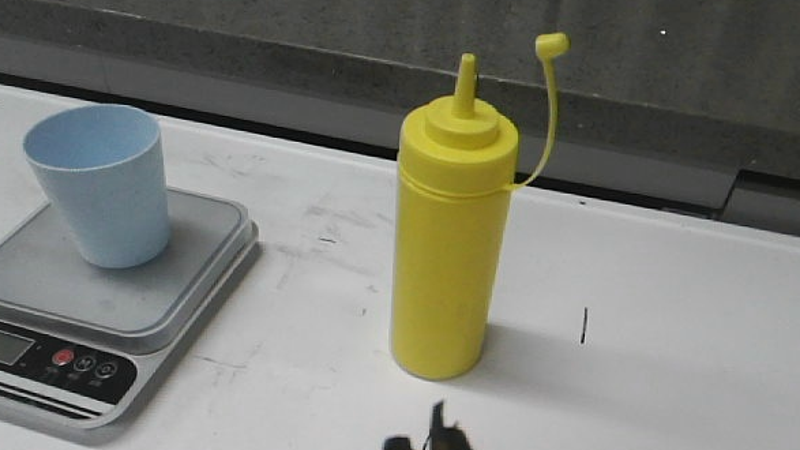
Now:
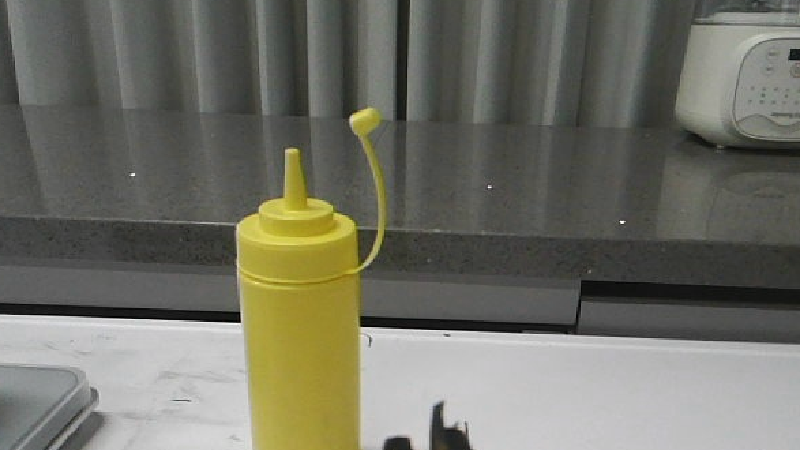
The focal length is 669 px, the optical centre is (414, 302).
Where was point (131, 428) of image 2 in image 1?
[284, 263]
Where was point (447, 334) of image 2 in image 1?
[583, 202]
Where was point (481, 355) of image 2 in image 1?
[614, 232]
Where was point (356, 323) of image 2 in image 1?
[502, 230]
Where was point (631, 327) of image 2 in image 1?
[782, 222]
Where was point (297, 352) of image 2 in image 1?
[444, 254]
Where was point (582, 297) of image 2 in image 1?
[737, 184]
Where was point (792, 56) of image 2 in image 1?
out of view
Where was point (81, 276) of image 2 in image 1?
[238, 91]
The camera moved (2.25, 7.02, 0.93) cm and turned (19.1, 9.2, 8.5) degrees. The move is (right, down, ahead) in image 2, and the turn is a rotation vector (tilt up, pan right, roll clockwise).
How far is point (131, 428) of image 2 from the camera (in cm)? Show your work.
In image 1: (284, 263)
Lens distortion: small
With the camera's turn undone = (284, 263) rotated by (-19.1, -9.2, -8.5) degrees = (172, 525)
Disparity in y = 525 − 428 = 97 px
Pixels from centre = 525 − 302 = 223 px
Depth = (focal length × move down − pixels from centre × move ahead) ÷ disparity = (669 × 7.02 − 223 × 0.93) ÷ 97 = (4696.38 − 207.39) ÷ 97 = 4488.99 ÷ 97 = 46.3 cm
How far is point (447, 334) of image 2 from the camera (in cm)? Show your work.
In image 1: (583, 202)
Lens distortion: small
With the camera's turn undone = (583, 202) rotated by (-19.1, -9.2, -8.5) degrees = (472, 411)
Disparity in y = 411 − 334 = 77 px
Pixels from centre = 411 − 302 = 109 px
Depth = (focal length × move down − pixels from centre × move ahead) ÷ disparity = (669 × 7.02 − 109 × 0.93) ÷ 77 = (4696.38 − 101.37) ÷ 77 = 4595.01 ÷ 77 = 59.7 cm
